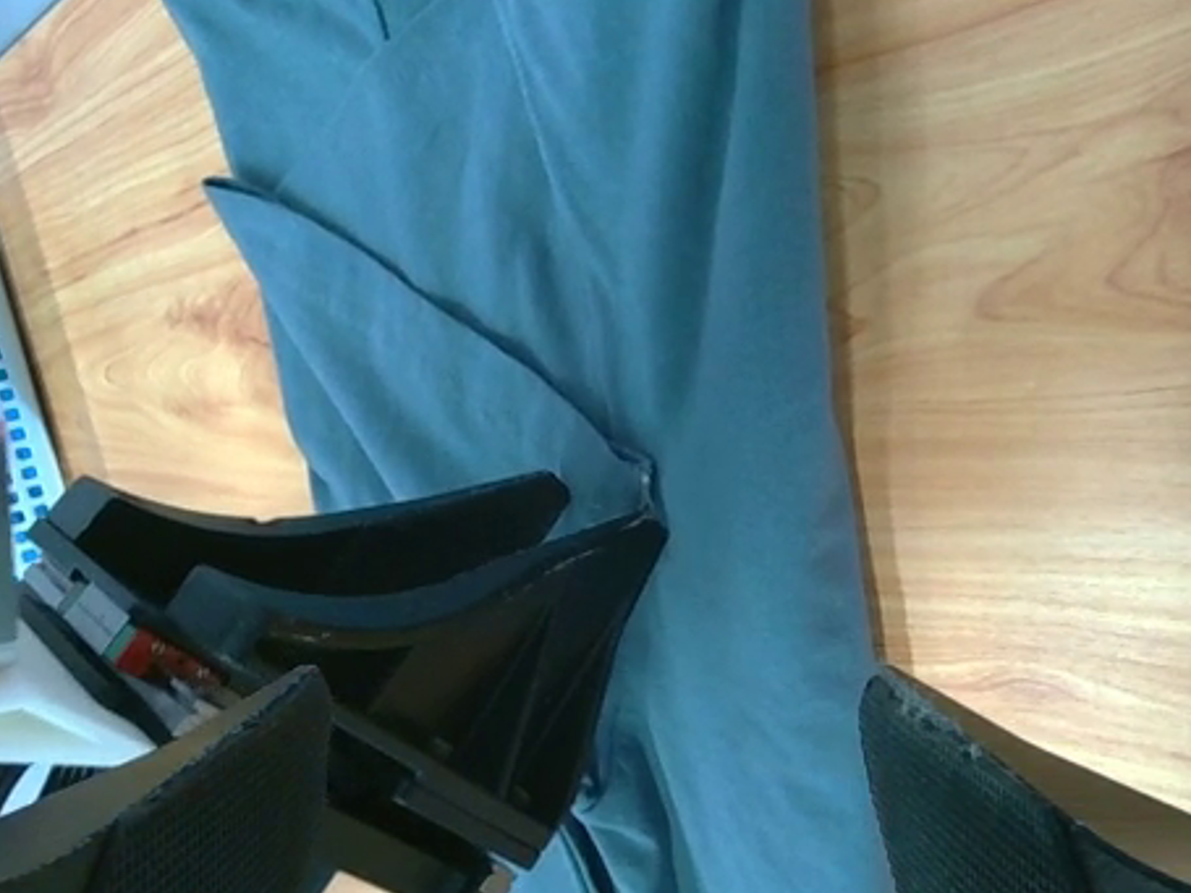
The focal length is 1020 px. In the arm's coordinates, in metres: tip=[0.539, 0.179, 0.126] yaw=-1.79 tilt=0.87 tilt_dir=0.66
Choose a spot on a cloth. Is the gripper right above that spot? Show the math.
Cloth: pixel (516, 200)
Spot straight below the gripper: (921, 519)
Offset right in the picture ≈ -0.112 m
Offset up in the picture ≈ 0.064 m
Picture right, in the arm's axes = (cos(yaw), sin(yaw)) = (cos(-1.79), sin(-1.79)) = (-0.217, -0.976)
Picture up, in the arm's axes = (-sin(yaw), cos(yaw)) = (0.976, -0.217)
Move = offset right × picture right + offset up × picture up = -0.112 × (-0.217, -0.976) + 0.064 × (0.976, -0.217) = (0.087, 0.095) m
New position = tip + move = (0.539, 0.179) + (0.087, 0.095) = (0.626, 0.274) m
Length of the move = √(0.087² + 0.095²) = 0.129 m
Lined up (within 0.02 m)? 0.129 ≥ 0.02, so no
